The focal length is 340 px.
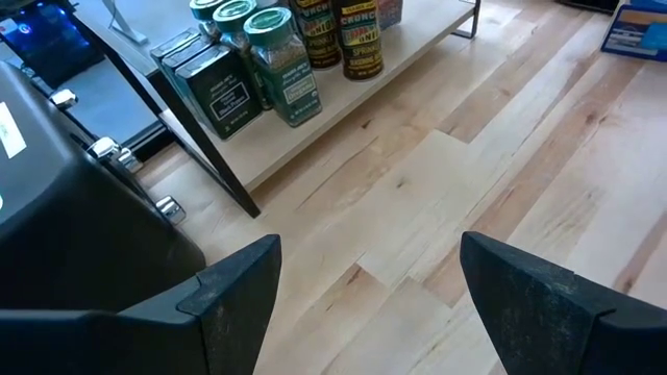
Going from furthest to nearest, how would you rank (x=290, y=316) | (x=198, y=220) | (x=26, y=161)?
1. (x=198, y=220)
2. (x=290, y=316)
3. (x=26, y=161)

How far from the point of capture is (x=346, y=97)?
38.2cm

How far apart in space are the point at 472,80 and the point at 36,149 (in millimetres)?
439

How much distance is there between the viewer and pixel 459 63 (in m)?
0.456

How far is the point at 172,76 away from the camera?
0.334 meters

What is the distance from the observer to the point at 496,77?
1.392ft

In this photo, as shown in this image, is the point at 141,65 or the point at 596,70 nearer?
the point at 141,65

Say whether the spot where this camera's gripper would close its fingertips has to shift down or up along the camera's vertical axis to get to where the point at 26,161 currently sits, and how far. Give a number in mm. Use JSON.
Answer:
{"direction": "up", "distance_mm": 36}

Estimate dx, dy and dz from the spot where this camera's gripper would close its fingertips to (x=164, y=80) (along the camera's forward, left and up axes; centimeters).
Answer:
(11.4, 12.5, 9.2)

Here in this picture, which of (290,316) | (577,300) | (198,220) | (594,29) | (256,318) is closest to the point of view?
(577,300)

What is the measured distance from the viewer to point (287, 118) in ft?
1.173

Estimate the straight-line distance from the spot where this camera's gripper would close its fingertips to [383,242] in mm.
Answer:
210

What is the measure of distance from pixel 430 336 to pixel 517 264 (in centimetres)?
20.6

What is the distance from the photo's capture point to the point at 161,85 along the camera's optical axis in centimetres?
22.4

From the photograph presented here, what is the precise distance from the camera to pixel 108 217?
22.0 centimetres

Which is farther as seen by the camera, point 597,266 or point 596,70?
point 596,70

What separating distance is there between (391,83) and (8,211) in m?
0.403

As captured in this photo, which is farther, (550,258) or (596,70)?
(596,70)

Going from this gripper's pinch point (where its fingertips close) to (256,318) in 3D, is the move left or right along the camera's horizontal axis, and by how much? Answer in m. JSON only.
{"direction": "left", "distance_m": 0.030}

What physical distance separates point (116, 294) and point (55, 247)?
6.3 centimetres

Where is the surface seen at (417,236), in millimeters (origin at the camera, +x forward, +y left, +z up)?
(311, -75, -43)

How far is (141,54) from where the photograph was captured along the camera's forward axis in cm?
23.8

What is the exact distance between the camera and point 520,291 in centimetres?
7.6

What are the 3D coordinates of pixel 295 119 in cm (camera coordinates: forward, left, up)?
(35.7, 4.3, 7.5)

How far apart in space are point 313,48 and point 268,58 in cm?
11.5

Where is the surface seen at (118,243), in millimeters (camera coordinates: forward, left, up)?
(231, 150, -37)

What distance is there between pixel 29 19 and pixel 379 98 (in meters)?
2.860
